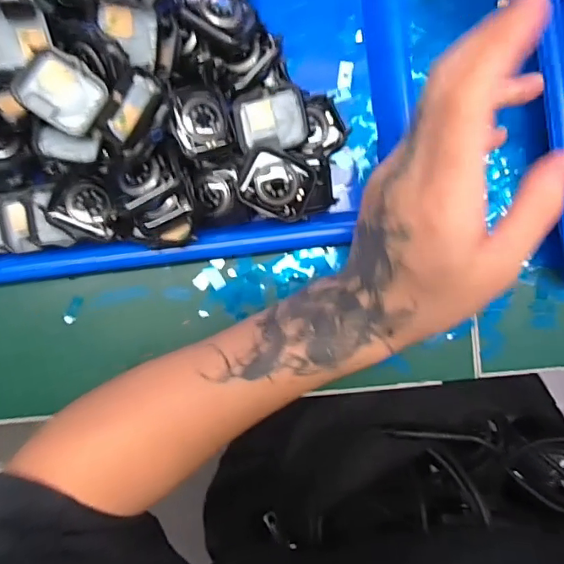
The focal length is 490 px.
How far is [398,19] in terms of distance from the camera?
0.284 meters

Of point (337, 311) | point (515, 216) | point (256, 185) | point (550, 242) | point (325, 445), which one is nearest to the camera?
point (515, 216)

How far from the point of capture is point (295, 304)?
26.8 cm

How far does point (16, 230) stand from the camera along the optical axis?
0.980ft

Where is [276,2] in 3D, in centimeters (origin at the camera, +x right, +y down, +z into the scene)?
(-0.3, -17.2, 30.2)

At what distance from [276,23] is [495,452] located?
33.4cm

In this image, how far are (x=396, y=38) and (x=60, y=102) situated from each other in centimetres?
19.7

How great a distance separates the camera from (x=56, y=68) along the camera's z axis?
27.3cm

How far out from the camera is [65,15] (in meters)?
0.282

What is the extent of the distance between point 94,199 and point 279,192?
0.355 feet

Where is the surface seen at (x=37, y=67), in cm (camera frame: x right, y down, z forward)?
(-13.6, -11.9, 27.2)

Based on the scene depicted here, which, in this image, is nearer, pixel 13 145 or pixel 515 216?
pixel 515 216

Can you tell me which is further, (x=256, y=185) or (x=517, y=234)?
(x=256, y=185)

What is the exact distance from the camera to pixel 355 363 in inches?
9.90

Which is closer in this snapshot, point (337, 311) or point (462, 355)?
point (337, 311)

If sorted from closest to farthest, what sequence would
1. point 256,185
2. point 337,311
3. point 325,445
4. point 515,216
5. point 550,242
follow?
point 515,216 < point 337,311 < point 256,185 < point 550,242 < point 325,445

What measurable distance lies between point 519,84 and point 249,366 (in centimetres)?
19.0

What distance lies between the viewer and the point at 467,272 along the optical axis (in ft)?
0.705

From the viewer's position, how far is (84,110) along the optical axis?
0.283m

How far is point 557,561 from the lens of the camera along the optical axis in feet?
1.008

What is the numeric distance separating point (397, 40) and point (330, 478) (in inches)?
12.00

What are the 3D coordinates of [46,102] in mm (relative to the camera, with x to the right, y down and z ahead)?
(-132, -101, 275)

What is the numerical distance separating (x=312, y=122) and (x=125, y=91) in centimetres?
11.1
